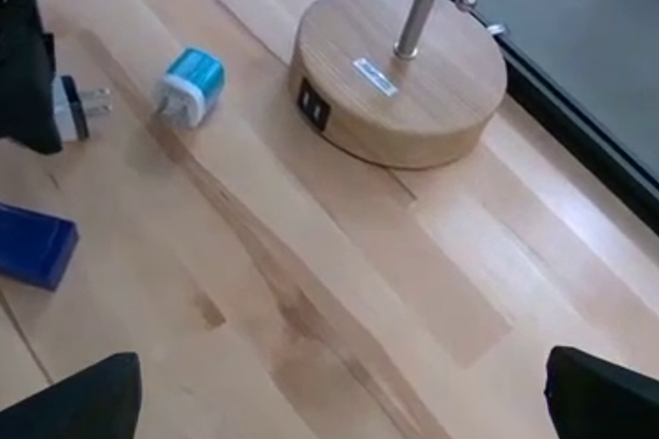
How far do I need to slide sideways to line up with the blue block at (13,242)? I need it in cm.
Left by 15.3 cm
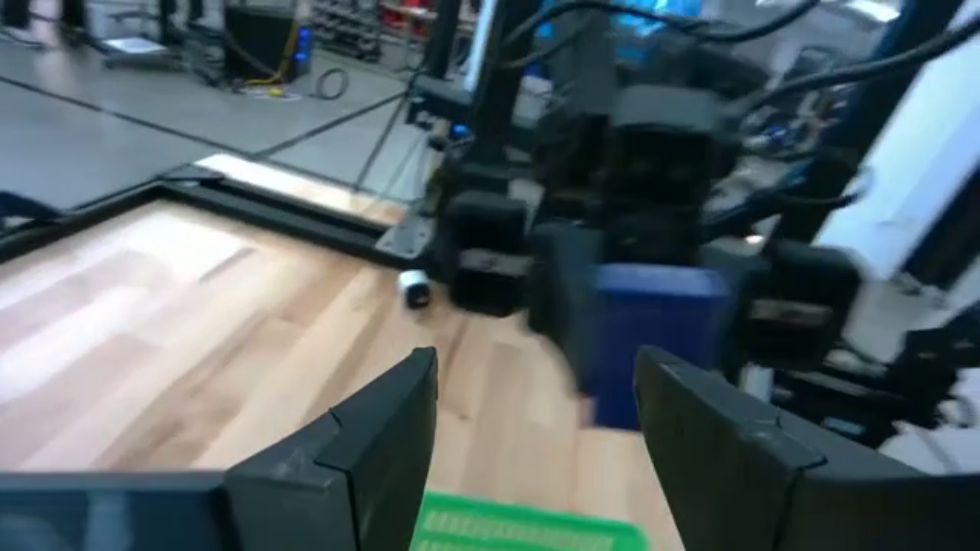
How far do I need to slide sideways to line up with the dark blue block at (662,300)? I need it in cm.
Right by 4.0 cm
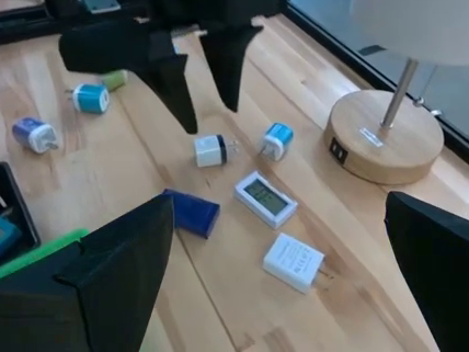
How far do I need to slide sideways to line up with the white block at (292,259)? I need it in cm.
Right by 2.3 cm
